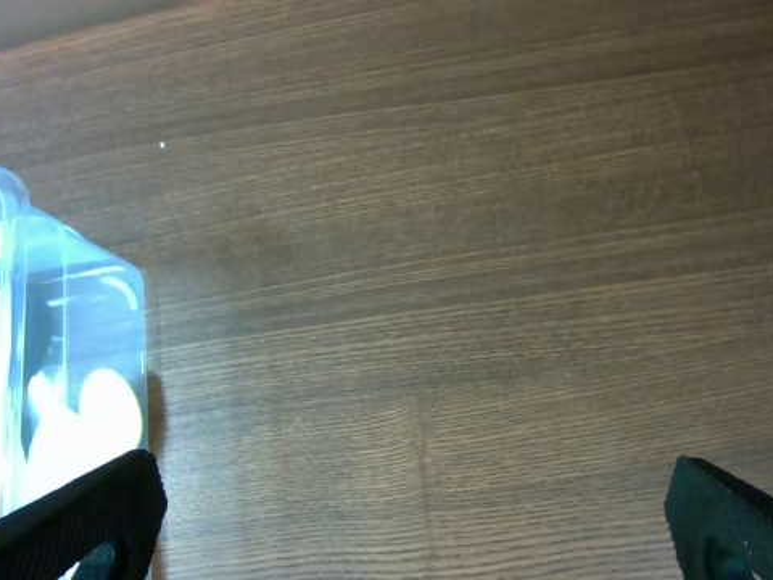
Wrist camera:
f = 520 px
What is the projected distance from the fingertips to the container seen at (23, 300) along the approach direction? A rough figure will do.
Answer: 18 cm
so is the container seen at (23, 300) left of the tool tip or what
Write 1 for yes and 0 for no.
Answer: 1
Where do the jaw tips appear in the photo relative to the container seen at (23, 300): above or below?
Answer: below
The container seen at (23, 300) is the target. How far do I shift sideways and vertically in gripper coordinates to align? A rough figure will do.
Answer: 22 cm left; 5 cm down
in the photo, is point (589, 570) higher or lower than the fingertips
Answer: lower
